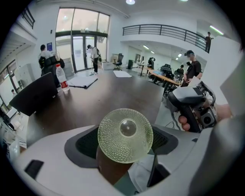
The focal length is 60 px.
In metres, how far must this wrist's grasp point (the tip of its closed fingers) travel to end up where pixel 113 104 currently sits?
0.228

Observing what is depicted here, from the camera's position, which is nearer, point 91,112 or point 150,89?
point 91,112

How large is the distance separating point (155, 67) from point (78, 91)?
6.022 meters

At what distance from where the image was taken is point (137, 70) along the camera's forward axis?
15.730ft

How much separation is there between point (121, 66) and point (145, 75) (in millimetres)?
2346

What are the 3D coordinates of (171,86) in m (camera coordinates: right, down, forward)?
(2.151, -0.498, 2.135)

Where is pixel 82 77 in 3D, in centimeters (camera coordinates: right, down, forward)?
(-46.8, -22.2, 55.9)

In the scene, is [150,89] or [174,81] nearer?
[150,89]

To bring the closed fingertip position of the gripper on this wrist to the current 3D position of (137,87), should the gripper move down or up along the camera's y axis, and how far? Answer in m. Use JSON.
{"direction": "up", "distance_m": 0.141}

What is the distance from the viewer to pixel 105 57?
3.839 meters

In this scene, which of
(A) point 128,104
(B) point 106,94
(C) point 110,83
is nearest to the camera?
(A) point 128,104

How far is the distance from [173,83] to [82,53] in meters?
4.673

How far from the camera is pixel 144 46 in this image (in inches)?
158.39

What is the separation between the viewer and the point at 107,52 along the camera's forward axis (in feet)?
11.790

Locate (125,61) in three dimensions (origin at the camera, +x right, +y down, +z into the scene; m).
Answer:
(0.196, -3.378, 4.974)

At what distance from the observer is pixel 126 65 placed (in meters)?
5.267

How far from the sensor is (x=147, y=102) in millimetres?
370

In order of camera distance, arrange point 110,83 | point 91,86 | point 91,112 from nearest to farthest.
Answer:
point 91,112, point 91,86, point 110,83

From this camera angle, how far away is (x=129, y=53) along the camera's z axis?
462.5 centimetres

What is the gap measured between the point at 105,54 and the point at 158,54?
4.510 metres

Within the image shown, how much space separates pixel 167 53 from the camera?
3363mm

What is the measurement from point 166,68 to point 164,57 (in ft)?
14.486

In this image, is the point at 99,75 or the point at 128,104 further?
the point at 99,75

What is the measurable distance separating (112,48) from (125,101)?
4.900 metres

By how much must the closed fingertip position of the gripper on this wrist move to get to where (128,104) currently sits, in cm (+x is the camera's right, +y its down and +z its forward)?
(2.2, -0.6, 22.4)

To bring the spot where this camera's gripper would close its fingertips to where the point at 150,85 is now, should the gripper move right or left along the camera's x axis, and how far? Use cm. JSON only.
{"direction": "right", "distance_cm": 30.4}

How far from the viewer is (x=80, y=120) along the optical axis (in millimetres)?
219
